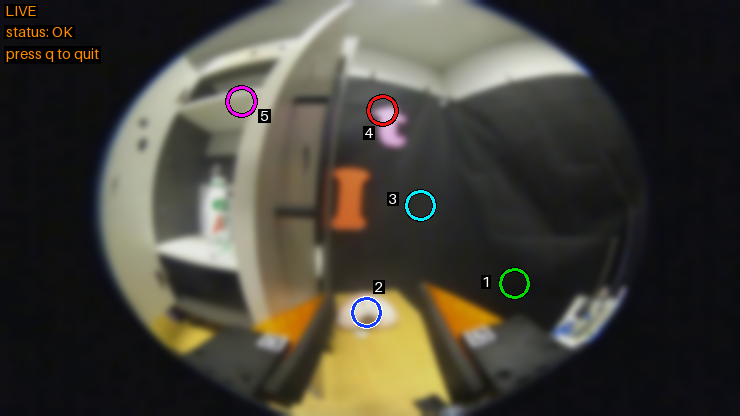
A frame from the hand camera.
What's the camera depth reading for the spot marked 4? ~90.6cm
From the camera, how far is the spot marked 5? ~32.6cm
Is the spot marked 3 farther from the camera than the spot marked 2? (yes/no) Yes
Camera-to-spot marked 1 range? ~66.2cm
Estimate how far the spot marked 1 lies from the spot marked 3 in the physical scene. ~73.0cm
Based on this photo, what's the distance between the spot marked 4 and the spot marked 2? ~110.6cm
